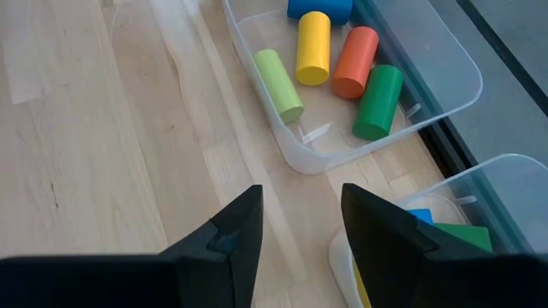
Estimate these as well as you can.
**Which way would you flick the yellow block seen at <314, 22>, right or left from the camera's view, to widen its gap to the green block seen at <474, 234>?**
left

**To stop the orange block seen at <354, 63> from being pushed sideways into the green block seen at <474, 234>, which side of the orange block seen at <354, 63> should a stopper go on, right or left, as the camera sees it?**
right

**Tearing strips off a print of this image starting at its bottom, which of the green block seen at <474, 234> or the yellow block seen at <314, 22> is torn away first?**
the green block

